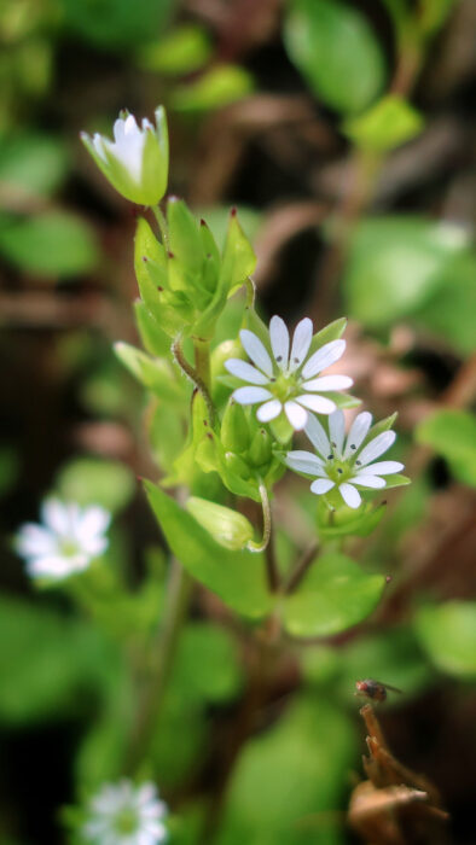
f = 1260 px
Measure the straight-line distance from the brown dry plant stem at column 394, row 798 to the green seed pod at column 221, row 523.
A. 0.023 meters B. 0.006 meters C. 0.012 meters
A
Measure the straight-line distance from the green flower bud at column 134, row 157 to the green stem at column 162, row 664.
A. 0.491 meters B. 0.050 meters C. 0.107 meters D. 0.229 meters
B
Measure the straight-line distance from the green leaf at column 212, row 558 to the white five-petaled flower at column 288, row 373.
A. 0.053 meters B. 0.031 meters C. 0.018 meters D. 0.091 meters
C
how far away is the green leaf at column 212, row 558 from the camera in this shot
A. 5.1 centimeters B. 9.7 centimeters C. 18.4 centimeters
B
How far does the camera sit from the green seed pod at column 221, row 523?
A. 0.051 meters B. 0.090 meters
B
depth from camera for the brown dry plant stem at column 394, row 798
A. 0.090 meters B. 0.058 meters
A
